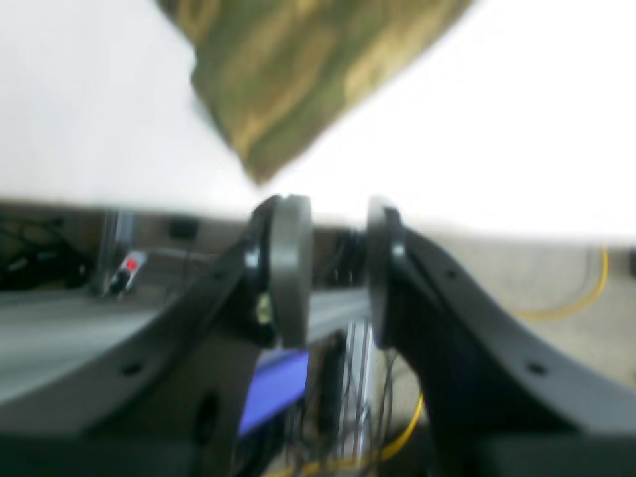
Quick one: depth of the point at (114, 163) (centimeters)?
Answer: 23.0cm
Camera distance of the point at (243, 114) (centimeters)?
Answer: 20.1cm
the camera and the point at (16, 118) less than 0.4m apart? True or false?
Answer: true
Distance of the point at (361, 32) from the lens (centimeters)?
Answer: 18.3cm
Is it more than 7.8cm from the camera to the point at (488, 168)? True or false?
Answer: true
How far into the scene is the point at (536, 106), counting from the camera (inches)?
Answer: 6.2in
